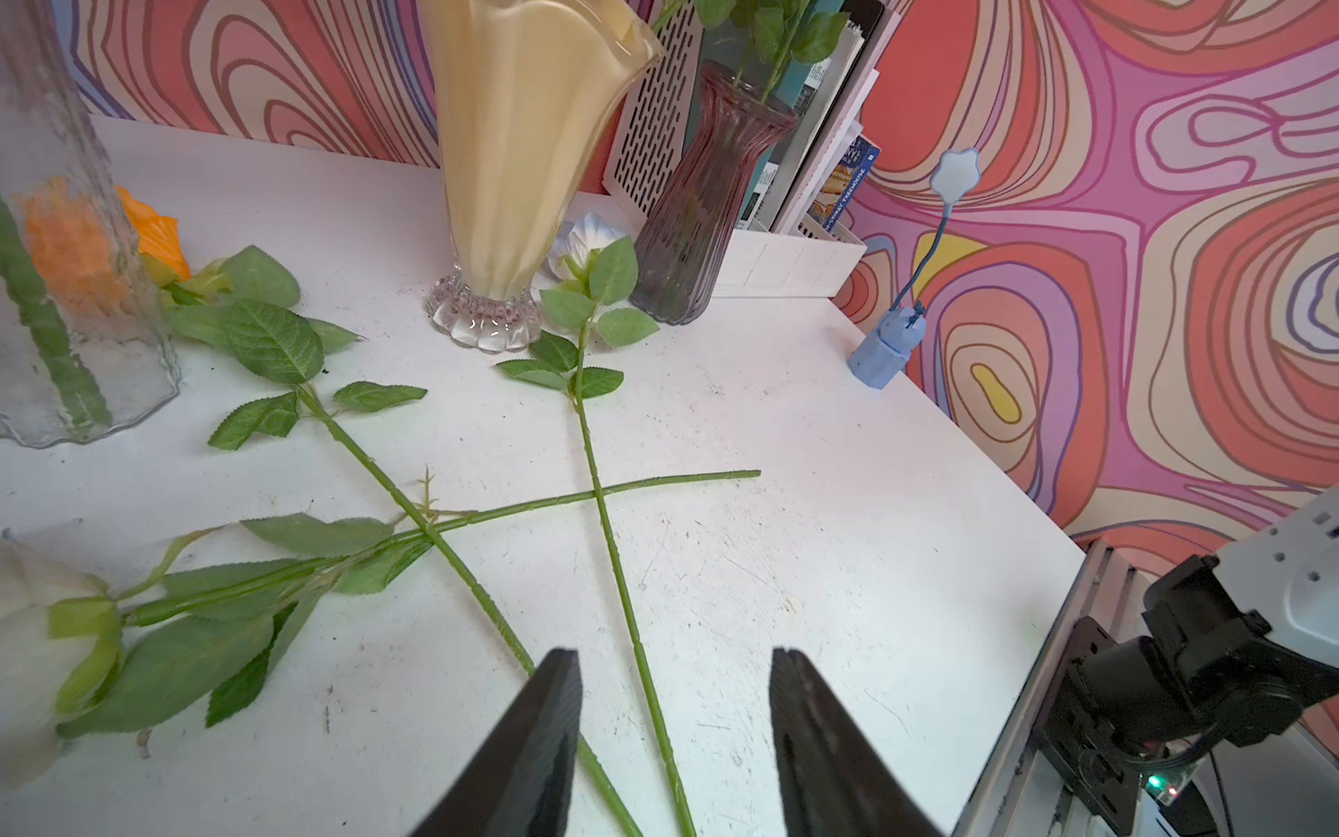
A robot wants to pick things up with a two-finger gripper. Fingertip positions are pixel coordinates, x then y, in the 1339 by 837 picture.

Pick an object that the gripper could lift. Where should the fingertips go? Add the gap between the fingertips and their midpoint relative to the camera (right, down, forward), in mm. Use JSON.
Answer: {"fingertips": [[360, 429], [398, 379]], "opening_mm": 46, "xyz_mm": [-186, -5, 298]}

